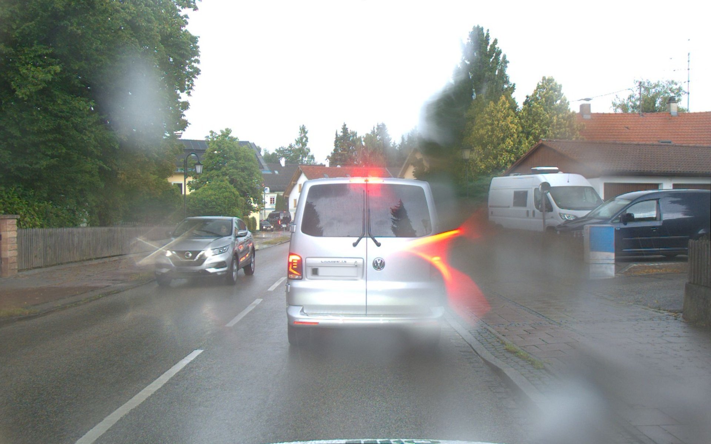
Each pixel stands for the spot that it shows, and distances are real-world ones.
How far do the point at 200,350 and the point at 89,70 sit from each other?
11.5 m

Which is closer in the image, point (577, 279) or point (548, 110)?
point (577, 279)

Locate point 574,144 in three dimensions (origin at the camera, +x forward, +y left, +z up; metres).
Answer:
(23.24, -8.28, 2.73)

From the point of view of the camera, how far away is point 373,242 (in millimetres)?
6545

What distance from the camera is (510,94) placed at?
105 feet

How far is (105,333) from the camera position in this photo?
8111mm

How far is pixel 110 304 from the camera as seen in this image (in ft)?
35.9

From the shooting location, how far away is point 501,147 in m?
27.5

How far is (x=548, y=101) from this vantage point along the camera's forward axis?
2904 centimetres

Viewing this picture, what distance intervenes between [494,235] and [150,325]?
1512cm

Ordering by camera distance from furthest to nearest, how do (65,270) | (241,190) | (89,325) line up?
(241,190) > (65,270) > (89,325)

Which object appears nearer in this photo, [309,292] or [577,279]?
[309,292]

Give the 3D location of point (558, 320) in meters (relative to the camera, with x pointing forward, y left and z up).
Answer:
(8.64, -2.85, -1.41)

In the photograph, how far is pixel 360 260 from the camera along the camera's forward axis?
6.58 meters

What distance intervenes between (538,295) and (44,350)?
8570mm

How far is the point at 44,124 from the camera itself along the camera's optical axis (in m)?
14.6

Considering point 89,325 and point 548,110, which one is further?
point 548,110

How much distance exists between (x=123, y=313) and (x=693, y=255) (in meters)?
8.73

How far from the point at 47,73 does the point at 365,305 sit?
10.9 m

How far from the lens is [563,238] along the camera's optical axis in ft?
47.3

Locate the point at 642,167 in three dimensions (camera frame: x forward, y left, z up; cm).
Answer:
(2096, -987, 169)

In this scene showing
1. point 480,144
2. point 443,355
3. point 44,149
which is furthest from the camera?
point 480,144

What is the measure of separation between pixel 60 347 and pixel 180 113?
19.5 m
